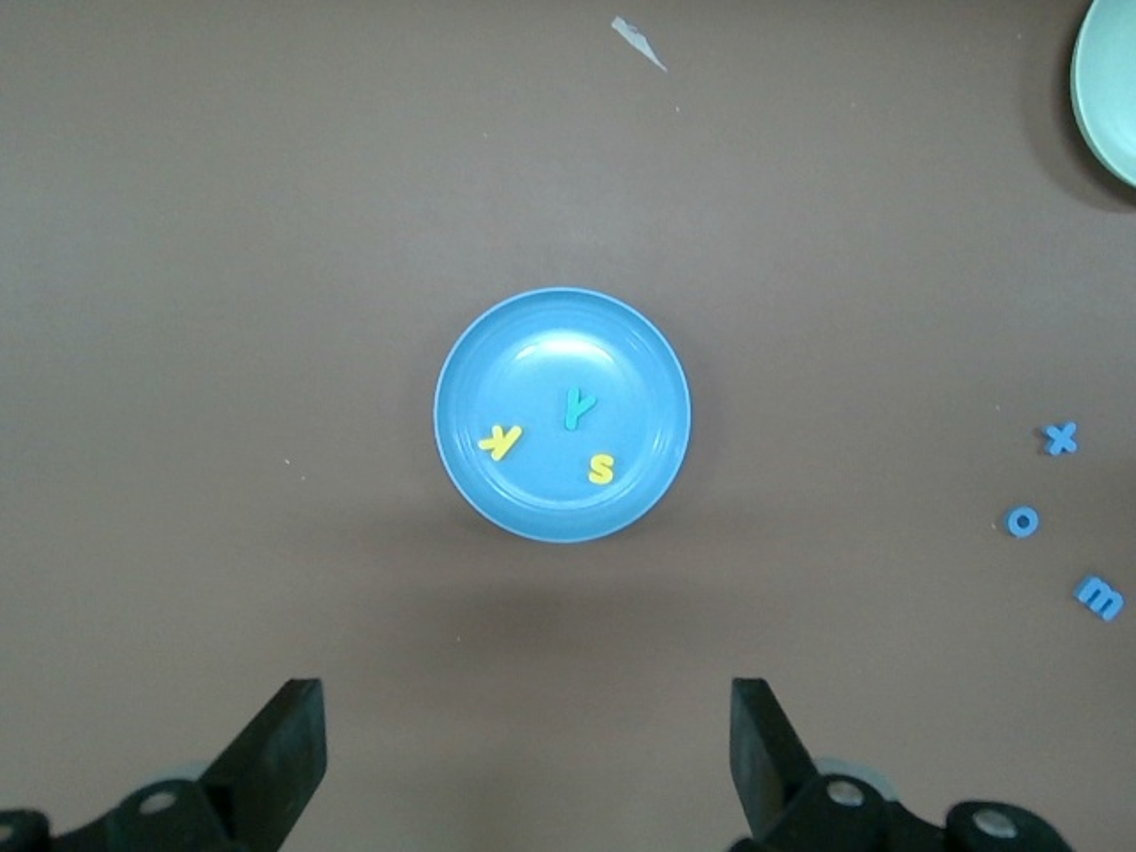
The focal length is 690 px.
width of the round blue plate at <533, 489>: 20 centimetres
